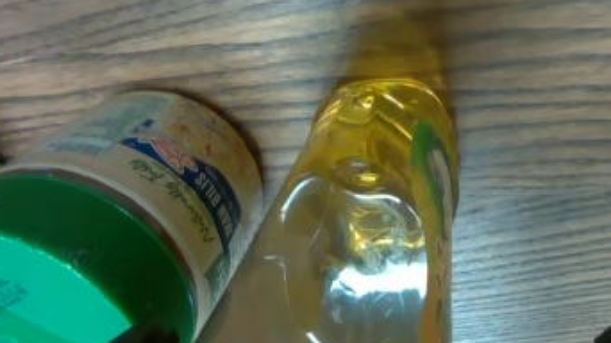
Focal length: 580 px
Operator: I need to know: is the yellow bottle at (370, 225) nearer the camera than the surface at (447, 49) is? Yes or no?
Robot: Yes.
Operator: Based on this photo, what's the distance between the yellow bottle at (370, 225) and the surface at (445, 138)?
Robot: Straight line: 67 millimetres.
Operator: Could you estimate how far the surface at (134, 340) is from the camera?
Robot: It's about 90 millimetres away.
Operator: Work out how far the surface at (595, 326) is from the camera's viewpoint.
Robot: Looks like 201 millimetres.
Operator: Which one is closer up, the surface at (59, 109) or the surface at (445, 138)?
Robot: The nearer one is the surface at (445, 138).
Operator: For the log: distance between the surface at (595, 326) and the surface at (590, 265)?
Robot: My estimate is 28 millimetres.
